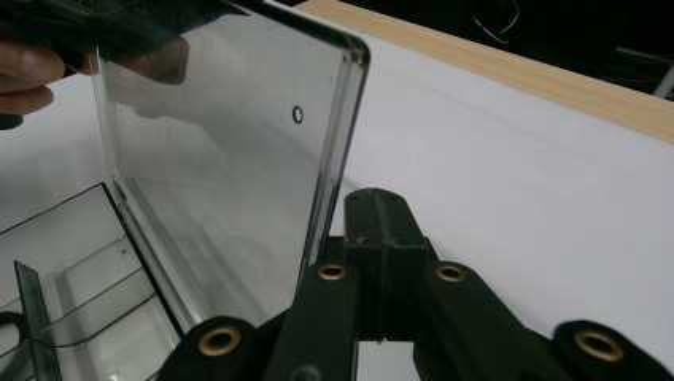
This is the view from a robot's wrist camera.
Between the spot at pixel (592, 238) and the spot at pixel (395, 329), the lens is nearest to the spot at pixel (395, 329).
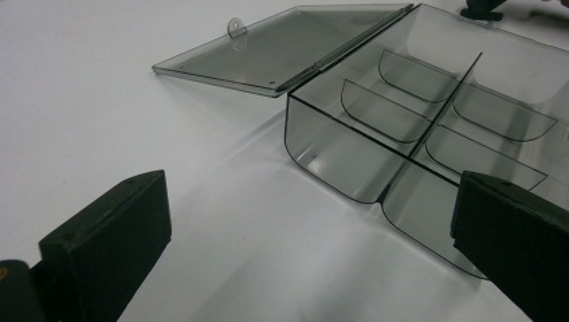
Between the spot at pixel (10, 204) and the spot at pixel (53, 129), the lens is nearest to the spot at pixel (10, 204).
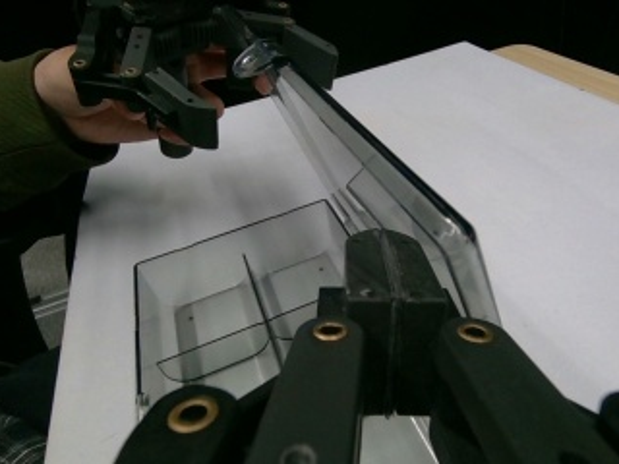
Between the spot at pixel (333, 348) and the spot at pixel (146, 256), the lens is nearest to the spot at pixel (333, 348).
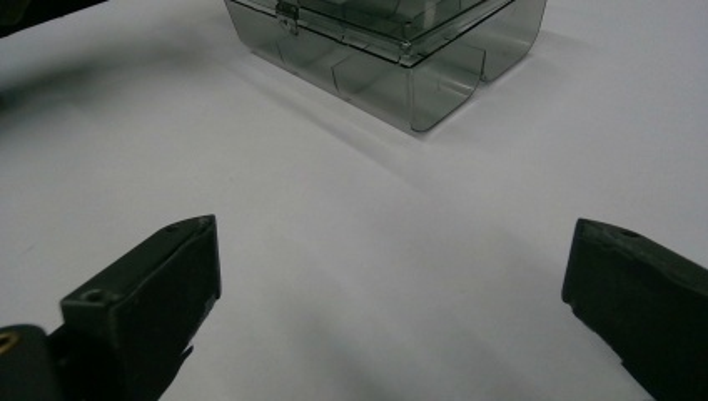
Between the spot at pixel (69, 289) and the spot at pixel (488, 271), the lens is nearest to the spot at pixel (488, 271).
